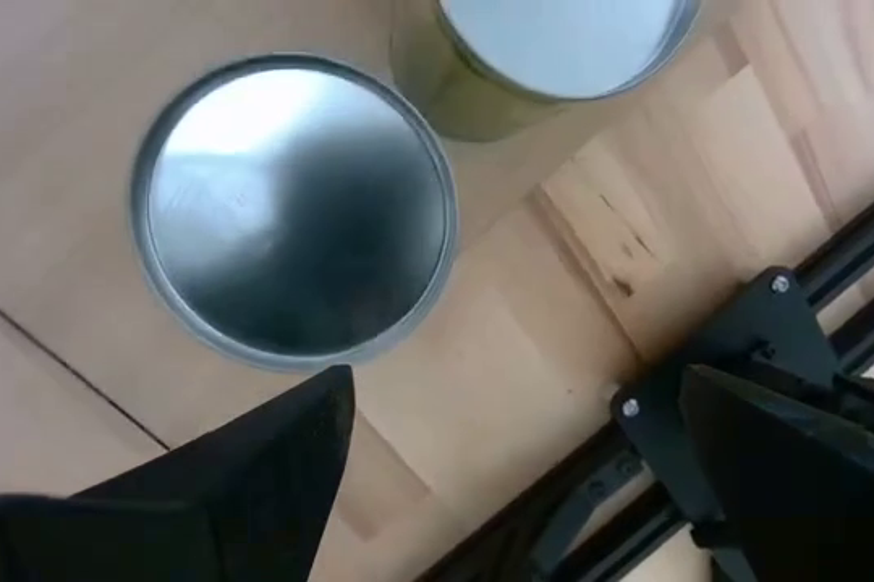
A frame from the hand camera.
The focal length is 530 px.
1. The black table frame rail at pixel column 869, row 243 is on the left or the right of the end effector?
right
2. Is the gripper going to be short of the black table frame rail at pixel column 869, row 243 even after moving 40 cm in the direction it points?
No.
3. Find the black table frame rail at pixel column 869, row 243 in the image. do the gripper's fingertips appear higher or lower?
Lower.
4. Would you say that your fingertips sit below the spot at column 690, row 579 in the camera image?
No.
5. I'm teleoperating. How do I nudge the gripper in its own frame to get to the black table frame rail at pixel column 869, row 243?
21.6 cm to the right, 2.1 cm down, 19.5 cm forward.
